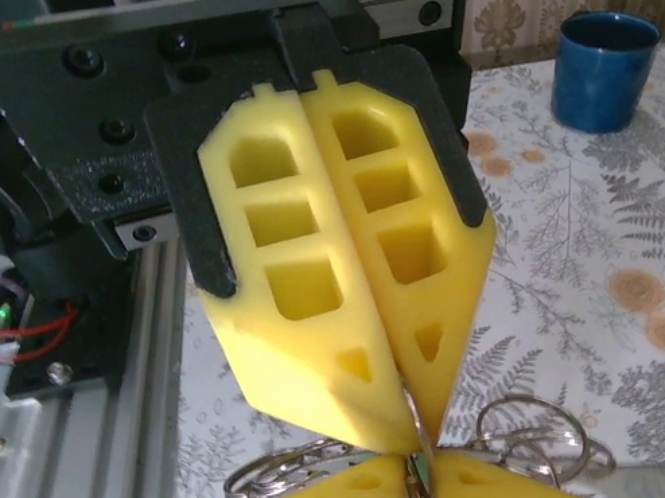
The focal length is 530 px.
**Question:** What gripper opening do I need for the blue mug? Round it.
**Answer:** 0.08 m

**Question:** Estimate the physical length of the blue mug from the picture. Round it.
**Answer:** 0.12 m

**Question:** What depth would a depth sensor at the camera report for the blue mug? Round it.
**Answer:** 0.45 m

